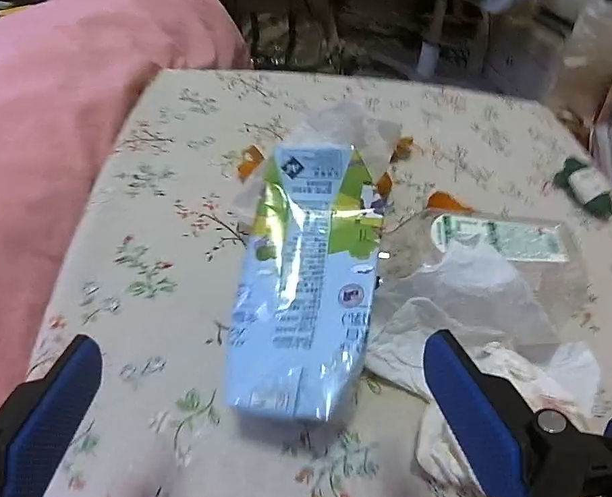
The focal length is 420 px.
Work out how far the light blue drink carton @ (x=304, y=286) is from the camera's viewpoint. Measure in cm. 17.4
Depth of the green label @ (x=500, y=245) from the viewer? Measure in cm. 19.6
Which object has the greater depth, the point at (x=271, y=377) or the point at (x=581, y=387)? point at (x=581, y=387)
